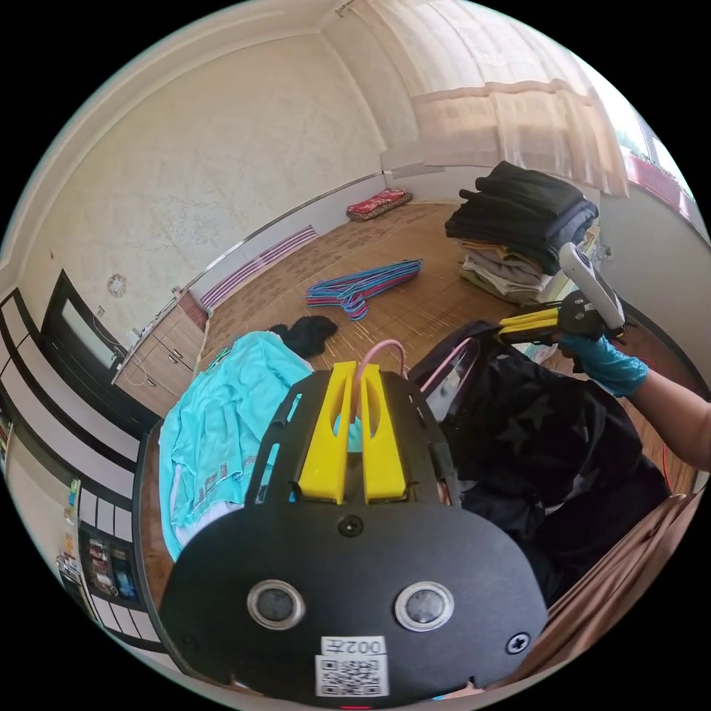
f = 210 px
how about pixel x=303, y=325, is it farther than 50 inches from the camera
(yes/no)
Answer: No.
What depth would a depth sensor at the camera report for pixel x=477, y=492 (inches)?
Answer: 10.1 inches.
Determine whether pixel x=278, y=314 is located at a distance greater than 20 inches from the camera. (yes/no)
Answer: Yes.
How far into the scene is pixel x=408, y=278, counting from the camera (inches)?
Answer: 30.7 inches.
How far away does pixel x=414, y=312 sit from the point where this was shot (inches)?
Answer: 25.4 inches.
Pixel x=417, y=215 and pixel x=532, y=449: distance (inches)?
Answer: 67.9 inches.
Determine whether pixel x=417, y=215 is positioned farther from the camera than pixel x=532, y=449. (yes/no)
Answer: Yes.
